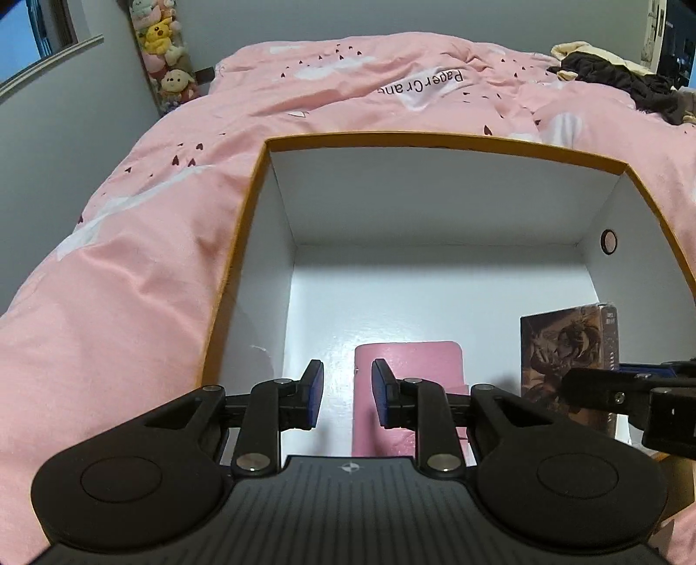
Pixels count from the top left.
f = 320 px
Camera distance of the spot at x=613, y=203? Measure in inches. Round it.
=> ~8 in
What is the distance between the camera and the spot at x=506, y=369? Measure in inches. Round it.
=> ~9 in
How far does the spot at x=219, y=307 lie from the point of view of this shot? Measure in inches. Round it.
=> ~5 in
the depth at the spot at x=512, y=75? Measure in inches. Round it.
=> ~23 in
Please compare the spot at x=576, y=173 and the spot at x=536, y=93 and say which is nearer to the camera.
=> the spot at x=576, y=173
